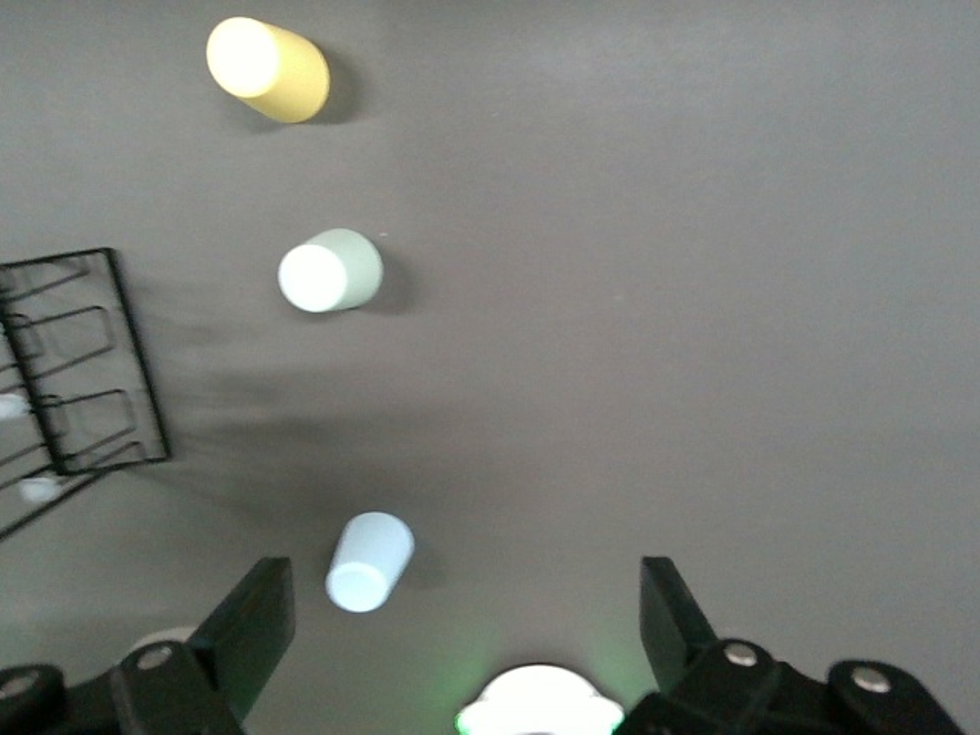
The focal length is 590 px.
**Question:** I'm curious how wide the yellow cup is.
[a] 13.4 cm [b] 6.7 cm
**Answer:** b

**Question:** Estimate the actual length of the yellow cup.
[a] 5.4 cm [b] 10.4 cm
**Answer:** b

**Question:** What's the range from the camera to the yellow cup?
[a] 27.9 cm [b] 44.3 cm
**Answer:** b

